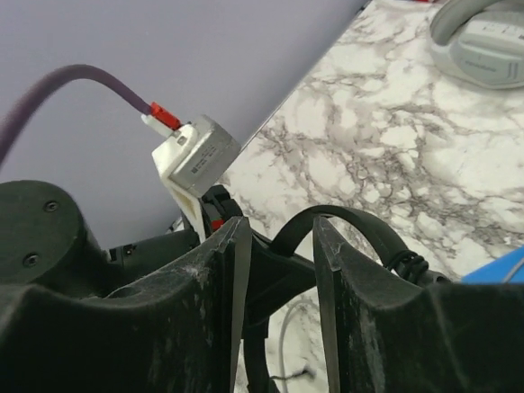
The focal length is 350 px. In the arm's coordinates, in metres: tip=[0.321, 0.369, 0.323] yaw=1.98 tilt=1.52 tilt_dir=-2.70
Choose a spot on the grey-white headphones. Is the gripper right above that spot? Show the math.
Grey-white headphones: pixel (491, 49)
Where the gripper would land: (437, 351)
Offset right in the picture ≈ 0.155 m
Offset up in the picture ≈ 0.295 m
Picture right, in the arm's axes = (cos(yaw), sin(yaw)) = (cos(1.98), sin(1.98)) = (-0.398, 0.917)
Picture up, in the arm's axes = (-sin(yaw), cos(yaw)) = (-0.917, -0.398)
Move = offset right × picture right + offset up × picture up = 0.155 × (-0.398, 0.917) + 0.295 × (-0.917, -0.398) = (-0.332, 0.025) m
Target = tip + move = (0.321, 0.369) + (-0.332, 0.025) = (-0.011, 0.394) m
Distance to move = √((-0.332)² + 0.025²) = 0.333 m
Lined up (within 0.02 m)? 0.333 ≥ 0.02, so no
